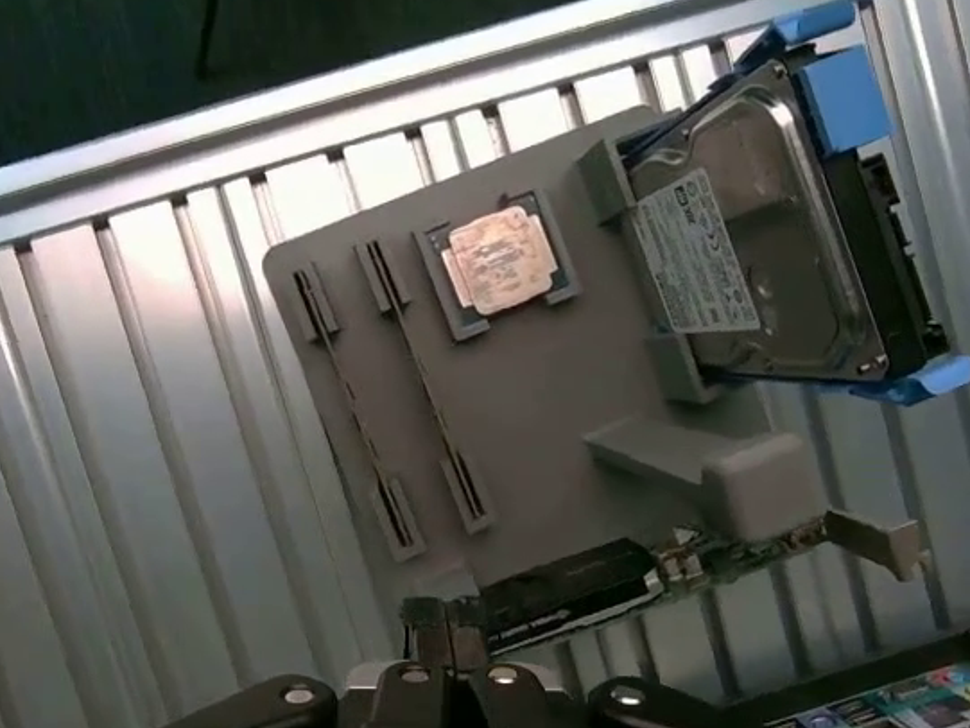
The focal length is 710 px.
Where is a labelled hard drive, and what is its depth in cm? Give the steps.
Position in the image: (770, 241)
Edge pixels: (720, 91), (818, 378)
Size in the image = sqrt((818 - 720)^2 + (378 - 91)^2) = 303 px
True size ≈ 10.1 cm
Distance from the camera = focal length * true size / size in the image = 710 * 10.1 / 303 = 23.7 cm
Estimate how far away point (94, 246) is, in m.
0.342
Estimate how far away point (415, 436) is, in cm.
34.5
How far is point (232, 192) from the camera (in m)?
0.344
